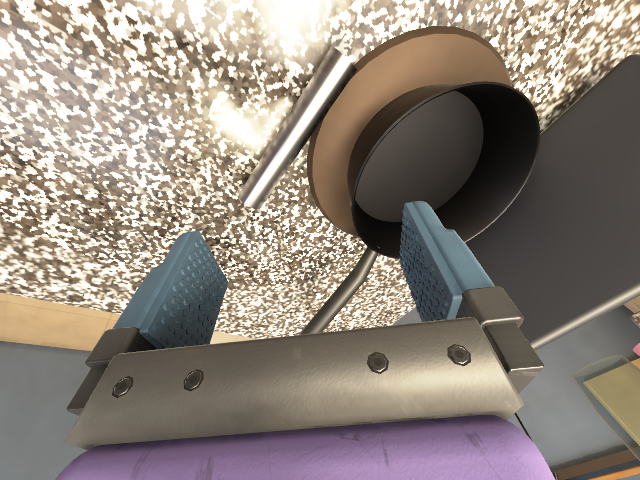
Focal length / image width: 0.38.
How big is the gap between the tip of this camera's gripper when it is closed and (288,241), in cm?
22.2

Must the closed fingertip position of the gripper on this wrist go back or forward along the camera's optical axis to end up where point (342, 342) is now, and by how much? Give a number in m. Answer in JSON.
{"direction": "back", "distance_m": 0.068}

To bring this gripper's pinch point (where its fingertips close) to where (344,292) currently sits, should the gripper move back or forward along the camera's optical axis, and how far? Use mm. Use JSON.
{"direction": "forward", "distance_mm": 167}

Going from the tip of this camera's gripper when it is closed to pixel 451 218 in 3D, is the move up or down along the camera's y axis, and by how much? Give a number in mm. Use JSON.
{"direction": "up", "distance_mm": 30}

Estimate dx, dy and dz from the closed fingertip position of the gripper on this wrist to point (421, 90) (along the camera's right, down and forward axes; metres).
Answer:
(0.092, -0.128, 0.086)

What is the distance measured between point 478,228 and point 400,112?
0.174m

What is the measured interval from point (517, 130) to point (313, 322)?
28.9 centimetres

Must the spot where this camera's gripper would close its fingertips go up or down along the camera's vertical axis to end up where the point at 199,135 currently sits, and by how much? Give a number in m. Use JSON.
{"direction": "up", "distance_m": 0.102}

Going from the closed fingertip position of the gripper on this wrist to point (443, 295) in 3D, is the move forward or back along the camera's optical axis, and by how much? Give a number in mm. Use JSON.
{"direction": "back", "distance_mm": 48}

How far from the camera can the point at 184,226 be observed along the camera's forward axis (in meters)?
0.305

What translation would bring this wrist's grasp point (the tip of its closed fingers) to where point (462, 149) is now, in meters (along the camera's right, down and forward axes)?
(0.163, -0.103, 0.154)

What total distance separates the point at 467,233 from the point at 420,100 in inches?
6.85

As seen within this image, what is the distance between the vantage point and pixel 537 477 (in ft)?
0.136

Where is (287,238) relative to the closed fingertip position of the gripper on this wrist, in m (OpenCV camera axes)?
(-0.036, -0.005, 0.215)

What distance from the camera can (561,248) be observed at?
0.254 meters

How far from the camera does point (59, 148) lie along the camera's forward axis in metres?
0.231

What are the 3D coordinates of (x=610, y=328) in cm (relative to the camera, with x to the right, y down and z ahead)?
(153.7, 46.8, 137.7)

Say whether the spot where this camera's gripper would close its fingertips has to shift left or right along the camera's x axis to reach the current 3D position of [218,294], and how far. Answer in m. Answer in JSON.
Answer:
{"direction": "left", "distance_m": 0.045}

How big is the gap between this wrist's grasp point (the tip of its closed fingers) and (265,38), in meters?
0.187

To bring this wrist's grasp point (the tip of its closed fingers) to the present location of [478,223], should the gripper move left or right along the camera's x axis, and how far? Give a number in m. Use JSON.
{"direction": "right", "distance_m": 0.188}
